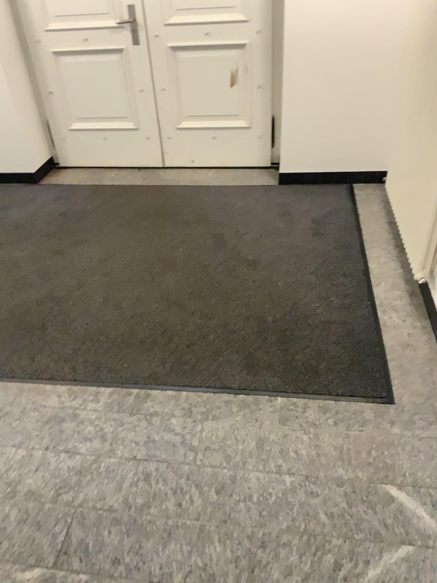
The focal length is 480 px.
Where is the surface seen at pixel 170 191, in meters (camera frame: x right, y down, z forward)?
(-0.35, -0.70, 3.60)

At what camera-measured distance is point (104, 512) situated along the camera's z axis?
1.63 m

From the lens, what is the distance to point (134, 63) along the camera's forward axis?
11.3ft

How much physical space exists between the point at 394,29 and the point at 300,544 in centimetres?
260

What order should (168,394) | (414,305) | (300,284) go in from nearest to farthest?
(168,394), (414,305), (300,284)

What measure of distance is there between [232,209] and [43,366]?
5.49ft

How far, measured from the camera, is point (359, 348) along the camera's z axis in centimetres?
217

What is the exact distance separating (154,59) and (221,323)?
2121mm

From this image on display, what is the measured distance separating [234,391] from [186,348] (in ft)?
1.13

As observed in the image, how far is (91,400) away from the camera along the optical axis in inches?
79.5

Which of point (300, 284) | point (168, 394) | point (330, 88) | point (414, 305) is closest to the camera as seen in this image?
point (168, 394)

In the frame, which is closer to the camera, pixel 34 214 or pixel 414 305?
pixel 414 305

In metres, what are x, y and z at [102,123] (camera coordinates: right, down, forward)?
(-0.89, -1.26, 3.74)

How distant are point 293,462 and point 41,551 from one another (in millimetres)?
884

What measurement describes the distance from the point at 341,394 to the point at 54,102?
307 cm

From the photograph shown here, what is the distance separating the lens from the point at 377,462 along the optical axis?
67.6 inches

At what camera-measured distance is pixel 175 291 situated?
8.53ft

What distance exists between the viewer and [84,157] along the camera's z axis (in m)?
3.93

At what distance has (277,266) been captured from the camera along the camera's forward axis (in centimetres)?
273

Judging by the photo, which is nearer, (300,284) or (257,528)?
(257,528)

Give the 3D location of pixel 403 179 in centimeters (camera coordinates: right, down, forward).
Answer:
(99, -56, 258)

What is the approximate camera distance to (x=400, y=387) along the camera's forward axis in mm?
1980

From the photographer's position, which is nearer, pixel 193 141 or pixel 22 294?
pixel 22 294
